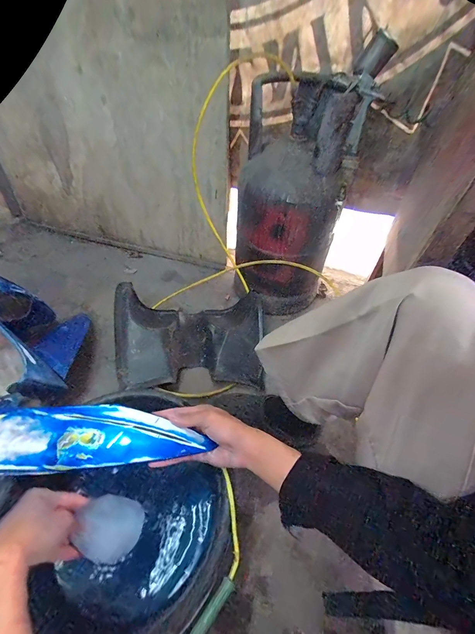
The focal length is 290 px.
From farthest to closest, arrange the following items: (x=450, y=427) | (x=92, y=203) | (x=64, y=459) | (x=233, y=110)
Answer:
(x=92, y=203) → (x=233, y=110) → (x=64, y=459) → (x=450, y=427)

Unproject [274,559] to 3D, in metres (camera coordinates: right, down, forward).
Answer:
(0.073, 0.477, 0.569)

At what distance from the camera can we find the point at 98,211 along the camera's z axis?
115.5 centimetres

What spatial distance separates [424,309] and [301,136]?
599mm

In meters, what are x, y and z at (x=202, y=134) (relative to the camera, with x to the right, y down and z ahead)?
(-0.099, -0.509, 0.807)

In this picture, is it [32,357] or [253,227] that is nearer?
[32,357]

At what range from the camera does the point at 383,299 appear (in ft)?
1.16

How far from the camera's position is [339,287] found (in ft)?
3.59

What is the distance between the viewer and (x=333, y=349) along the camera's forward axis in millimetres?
456

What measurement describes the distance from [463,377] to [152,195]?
1017 mm

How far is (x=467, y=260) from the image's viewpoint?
1.984 feet

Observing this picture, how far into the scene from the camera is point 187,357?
83.0 centimetres

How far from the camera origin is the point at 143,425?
0.40 metres

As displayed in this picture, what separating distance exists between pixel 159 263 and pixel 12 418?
821mm

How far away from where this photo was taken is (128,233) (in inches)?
46.25

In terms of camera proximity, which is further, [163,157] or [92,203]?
[92,203]

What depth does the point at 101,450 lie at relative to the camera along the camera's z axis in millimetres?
386

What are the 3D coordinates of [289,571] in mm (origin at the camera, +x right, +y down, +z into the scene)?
(101, 494, 561)

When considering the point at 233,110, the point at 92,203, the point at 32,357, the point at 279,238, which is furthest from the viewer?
the point at 92,203

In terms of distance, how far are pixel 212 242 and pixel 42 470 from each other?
2.795ft

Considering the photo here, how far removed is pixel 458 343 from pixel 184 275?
3.061 feet

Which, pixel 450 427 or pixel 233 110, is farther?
pixel 233 110

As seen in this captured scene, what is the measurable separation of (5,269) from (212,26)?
1.12 metres
